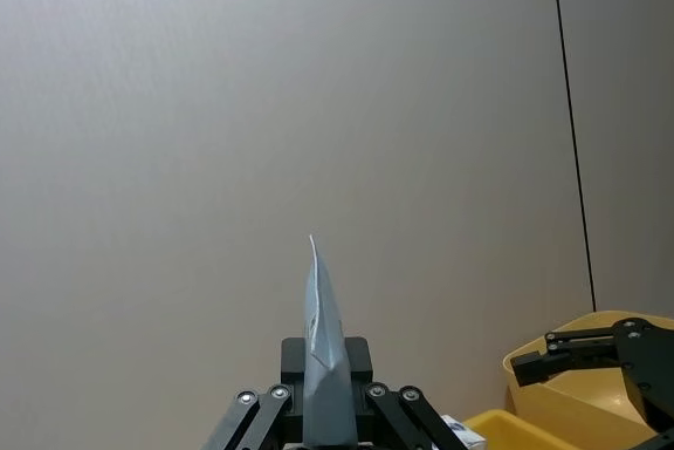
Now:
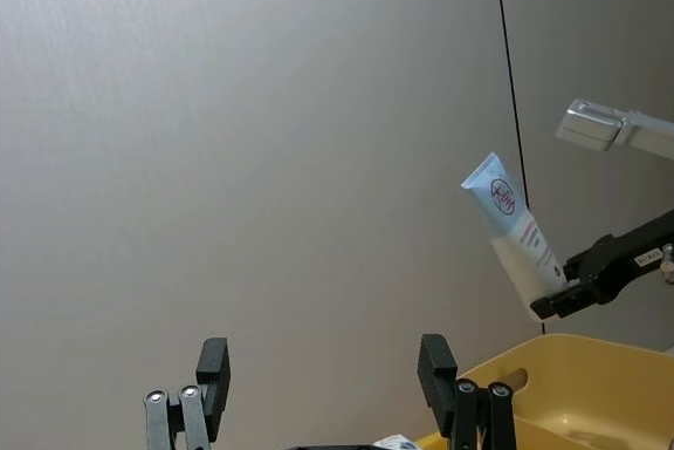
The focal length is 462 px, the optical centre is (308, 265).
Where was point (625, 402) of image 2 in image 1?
out of view
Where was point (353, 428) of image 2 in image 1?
hidden
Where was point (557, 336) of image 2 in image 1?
[605, 314]
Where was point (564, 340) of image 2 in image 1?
[614, 317]
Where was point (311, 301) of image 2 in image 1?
[353, 282]
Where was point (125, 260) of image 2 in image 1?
[165, 244]
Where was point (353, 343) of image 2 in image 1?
[396, 324]
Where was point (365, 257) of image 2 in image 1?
[406, 235]
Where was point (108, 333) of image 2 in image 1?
[150, 318]
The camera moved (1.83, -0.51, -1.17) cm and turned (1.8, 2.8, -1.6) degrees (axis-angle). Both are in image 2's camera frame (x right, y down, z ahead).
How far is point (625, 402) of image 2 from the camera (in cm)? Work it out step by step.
Match in image 1: out of view, so can't triangulate
Estimated depth ≈ 55.7 cm
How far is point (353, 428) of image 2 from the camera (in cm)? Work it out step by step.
Match in image 1: hidden, so can't triangulate
Estimated depth ≈ 51.8 cm
